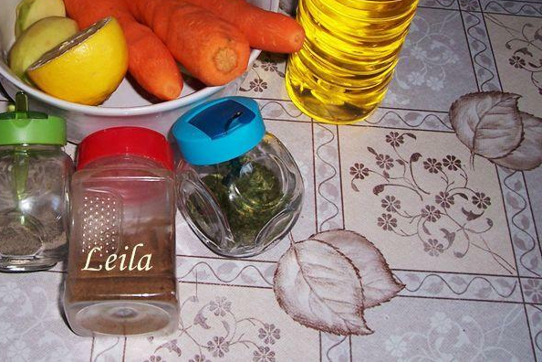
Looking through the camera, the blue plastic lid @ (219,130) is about 46.6 cm away.
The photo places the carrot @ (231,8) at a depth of 53.8 cm.
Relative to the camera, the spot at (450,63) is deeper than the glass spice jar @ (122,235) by 14.0 cm.
